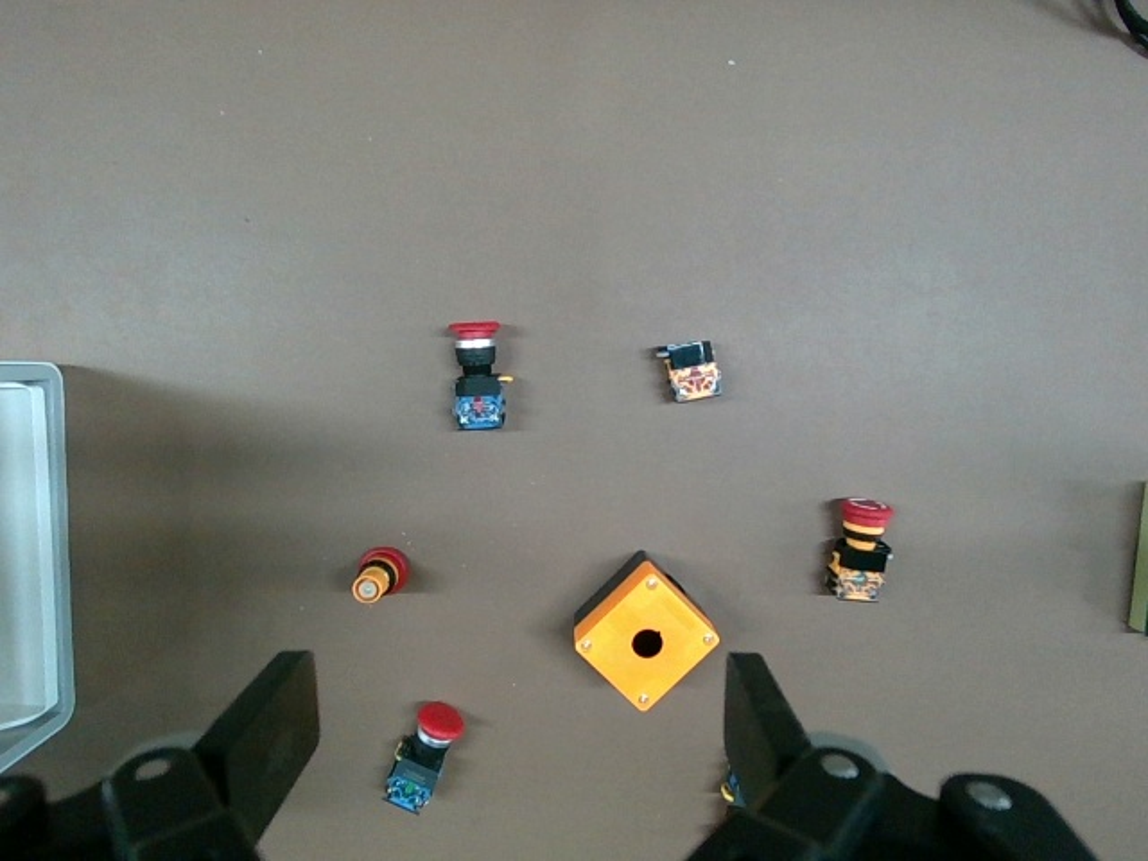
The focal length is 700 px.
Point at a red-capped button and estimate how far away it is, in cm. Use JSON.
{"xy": [440, 721], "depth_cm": 53.7}
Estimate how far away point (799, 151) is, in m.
0.507
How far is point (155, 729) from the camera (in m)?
0.552
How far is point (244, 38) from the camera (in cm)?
49.0
